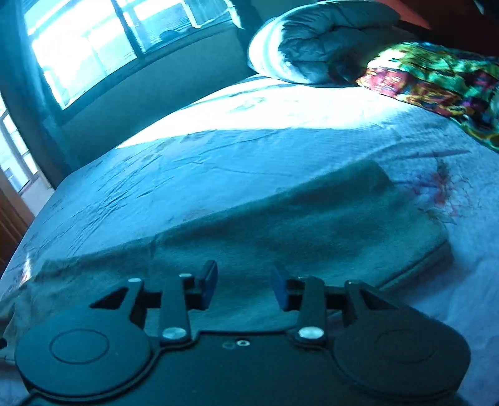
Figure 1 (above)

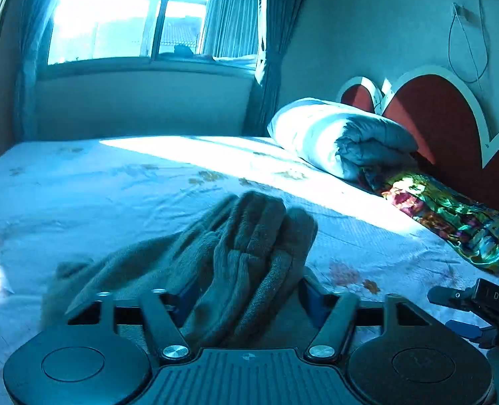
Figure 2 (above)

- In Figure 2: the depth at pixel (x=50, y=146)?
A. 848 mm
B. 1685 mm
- A
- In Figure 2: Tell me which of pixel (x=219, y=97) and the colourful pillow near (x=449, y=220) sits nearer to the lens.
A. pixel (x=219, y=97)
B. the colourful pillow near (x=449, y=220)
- B
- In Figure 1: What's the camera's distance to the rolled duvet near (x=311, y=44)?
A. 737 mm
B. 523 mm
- B
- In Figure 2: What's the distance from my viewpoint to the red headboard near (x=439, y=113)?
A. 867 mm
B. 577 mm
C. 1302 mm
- A
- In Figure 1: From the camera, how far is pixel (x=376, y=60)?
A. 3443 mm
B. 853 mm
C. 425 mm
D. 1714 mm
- C
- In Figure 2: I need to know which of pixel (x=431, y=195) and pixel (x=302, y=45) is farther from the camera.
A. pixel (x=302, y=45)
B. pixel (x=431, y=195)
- A
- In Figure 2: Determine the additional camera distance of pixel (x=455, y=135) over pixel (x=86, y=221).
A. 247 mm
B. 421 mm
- B
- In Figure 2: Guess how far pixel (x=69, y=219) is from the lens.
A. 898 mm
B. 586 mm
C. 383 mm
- C
